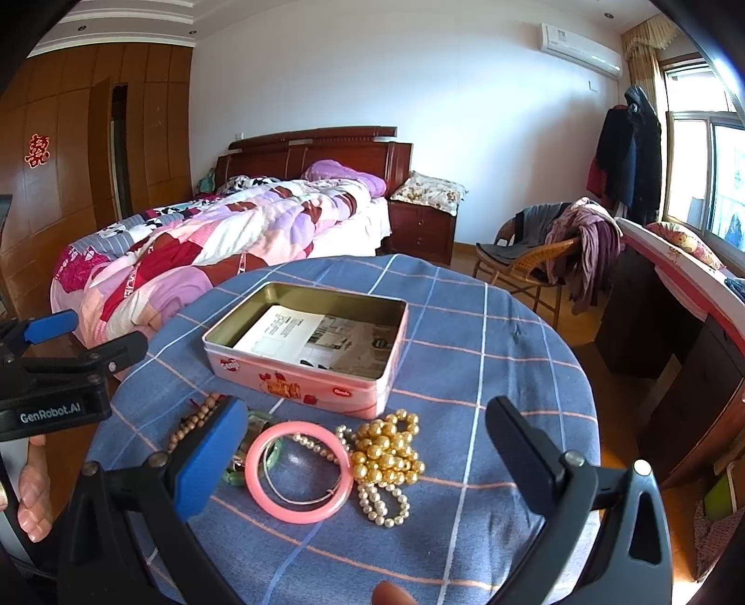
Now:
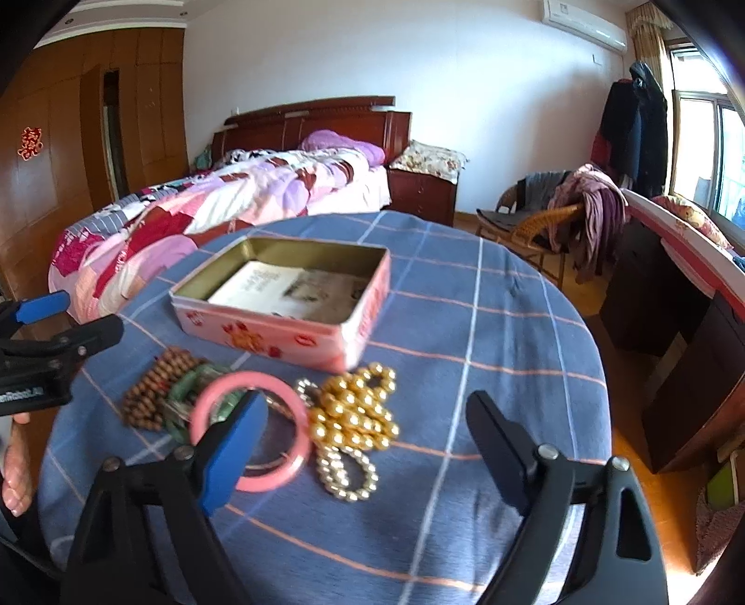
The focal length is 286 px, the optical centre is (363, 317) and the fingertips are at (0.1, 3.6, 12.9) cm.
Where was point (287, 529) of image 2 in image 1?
[339, 552]
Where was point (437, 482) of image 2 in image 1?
[459, 507]
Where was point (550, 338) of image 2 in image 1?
[548, 381]
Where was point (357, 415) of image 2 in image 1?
[392, 456]
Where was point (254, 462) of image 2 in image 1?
[302, 499]
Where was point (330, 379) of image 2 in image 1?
[364, 425]
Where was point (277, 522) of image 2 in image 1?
[330, 547]
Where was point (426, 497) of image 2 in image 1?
[451, 520]
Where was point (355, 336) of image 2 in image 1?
[385, 387]
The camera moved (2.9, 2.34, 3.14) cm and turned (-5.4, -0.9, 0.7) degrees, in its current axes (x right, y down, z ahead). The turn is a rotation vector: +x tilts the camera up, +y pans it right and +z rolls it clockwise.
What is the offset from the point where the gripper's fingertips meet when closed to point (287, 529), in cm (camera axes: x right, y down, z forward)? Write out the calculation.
Match in image 1: (339, 552)
Lens distortion: too large to triangulate
Depth: about 11.7 cm
Right of the camera: about -4.1 cm
Down from the camera: about 11.2 cm
From the fingertips = (right, down, depth) - fingertips = (-4.1, 11.2, 11.7) - (0.1, 3.6, 12.9) = (-4.2, 7.6, -1.2) cm
Is that point where the fingertips would close? no
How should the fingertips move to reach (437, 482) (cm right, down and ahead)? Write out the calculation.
Match in image 1: (459, 507)
Lens distortion: too large to triangulate
Depth: about 14.5 cm
Right of the camera: about 4.4 cm
Down from the camera: about 9.7 cm
From the fingertips = (right, down, depth) - fingertips = (4.4, 9.7, 14.5) - (0.1, 3.6, 12.9) = (4.3, 6.1, 1.6) cm
Is that point where the fingertips would close? no
